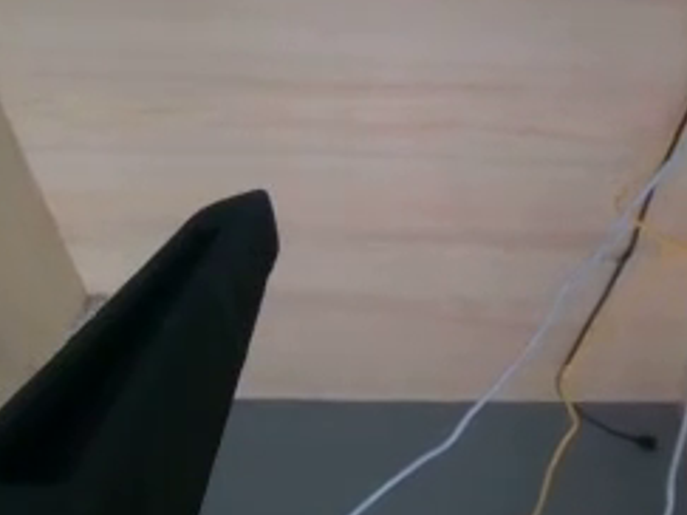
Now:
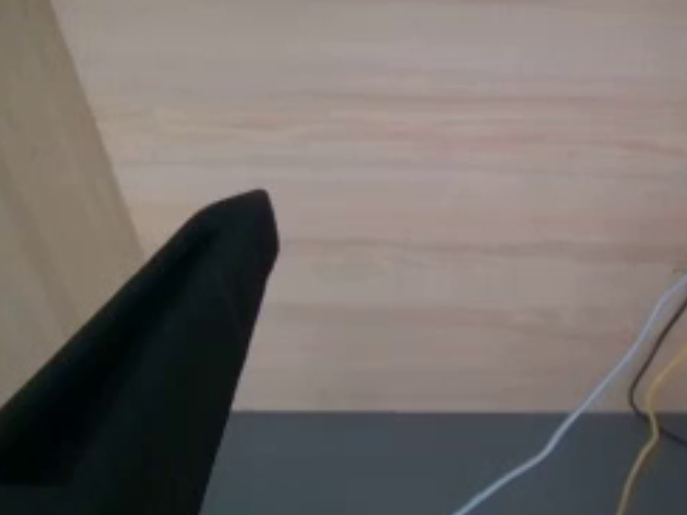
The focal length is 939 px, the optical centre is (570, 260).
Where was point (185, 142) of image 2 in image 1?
[91, 127]
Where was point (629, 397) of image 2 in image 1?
[555, 387]
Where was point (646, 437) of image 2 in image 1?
[567, 425]
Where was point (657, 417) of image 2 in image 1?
[577, 406]
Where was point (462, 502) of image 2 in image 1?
[387, 488]
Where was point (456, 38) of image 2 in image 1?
[351, 22]
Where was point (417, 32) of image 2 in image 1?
[311, 16]
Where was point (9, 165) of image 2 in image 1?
out of view
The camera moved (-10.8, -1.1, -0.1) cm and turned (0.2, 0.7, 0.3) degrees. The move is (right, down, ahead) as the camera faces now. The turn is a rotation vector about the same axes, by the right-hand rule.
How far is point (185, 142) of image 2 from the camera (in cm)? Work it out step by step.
In image 1: (91, 127)
Lens distortion: small
Corrected for the turn = (91, 127) rotated by (-0.2, -0.7, -0.3) degrees = (76, 132)
Shift in x = 76 − 185 = -109 px
Pixels from centre = 76 − 570 = -494 px
Depth = (focal length × move right − pixels from centre × move ahead) / shift = (939 × (-10.8) − (-494) × (-0.1)) / (-109) = (-10141.2 − 49.4) / (-109) = -10190.6 / (-109) = 93.5 cm
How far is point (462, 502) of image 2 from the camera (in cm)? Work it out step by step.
In image 1: (387, 488)
Lens distortion: small
Corrected for the turn = (387, 488) rotated by (-0.2, -0.7, -0.3) degrees = (376, 493)
Shift in x = 376 − 462 = -86 px
Pixels from centre = 376 − 570 = -194 px
Depth = (focal length × move right − pixels from centre × move ahead) / shift = (939 × (-10.8) − (-194) × (-0.1)) / (-86) = (-10141.2 − 19.4) / (-86) = -10160.6 / (-86) = 118.1 cm
